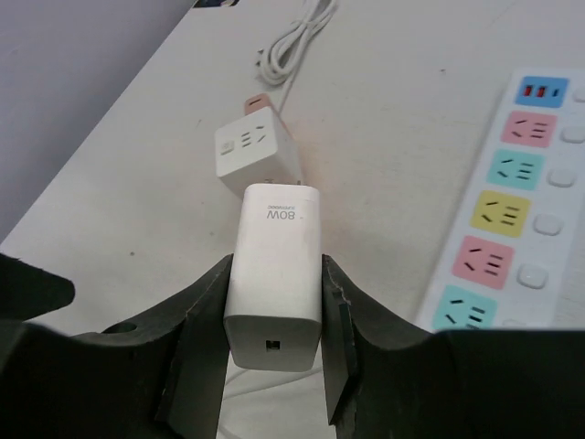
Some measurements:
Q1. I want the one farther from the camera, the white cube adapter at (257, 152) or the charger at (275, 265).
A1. the white cube adapter

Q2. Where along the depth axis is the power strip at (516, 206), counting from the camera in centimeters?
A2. approx. 26.5 centimeters

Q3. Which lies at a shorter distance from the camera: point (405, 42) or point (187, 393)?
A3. point (187, 393)

